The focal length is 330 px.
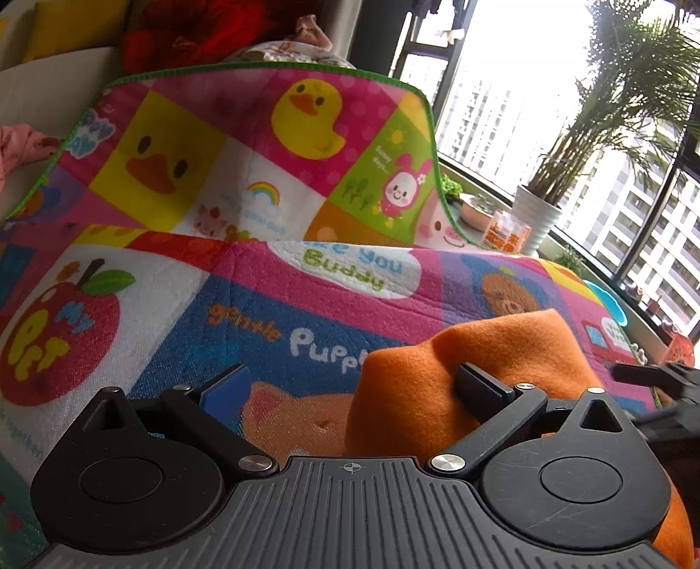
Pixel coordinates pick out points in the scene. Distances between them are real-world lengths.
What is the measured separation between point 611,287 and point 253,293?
211.0 centimetres

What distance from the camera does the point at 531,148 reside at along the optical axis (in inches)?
79.04

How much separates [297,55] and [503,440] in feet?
2.632

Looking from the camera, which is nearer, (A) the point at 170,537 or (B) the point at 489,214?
(A) the point at 170,537

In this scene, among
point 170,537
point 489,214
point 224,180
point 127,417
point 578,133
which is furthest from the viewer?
point 489,214

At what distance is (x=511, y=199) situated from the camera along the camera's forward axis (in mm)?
2108

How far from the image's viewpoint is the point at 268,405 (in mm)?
177

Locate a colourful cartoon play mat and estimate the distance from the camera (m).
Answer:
(183, 306), 0.210 m

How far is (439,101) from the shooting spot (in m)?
2.524

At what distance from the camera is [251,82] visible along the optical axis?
1.325 ft

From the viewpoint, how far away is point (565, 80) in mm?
1568

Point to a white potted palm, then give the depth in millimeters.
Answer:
[538, 218], 1580 millimeters

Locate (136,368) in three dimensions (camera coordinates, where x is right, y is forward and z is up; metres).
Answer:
(-0.128, 0.162, -0.048)

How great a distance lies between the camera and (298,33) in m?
0.650

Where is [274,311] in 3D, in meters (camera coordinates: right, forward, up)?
(-0.055, 0.233, -0.016)

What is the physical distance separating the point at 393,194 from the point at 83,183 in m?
0.564

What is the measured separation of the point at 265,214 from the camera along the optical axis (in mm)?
482

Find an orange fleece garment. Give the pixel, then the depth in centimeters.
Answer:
(473, 350), 14.0 centimeters

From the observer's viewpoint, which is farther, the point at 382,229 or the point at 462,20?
the point at 462,20

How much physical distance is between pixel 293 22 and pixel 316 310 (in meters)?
0.856
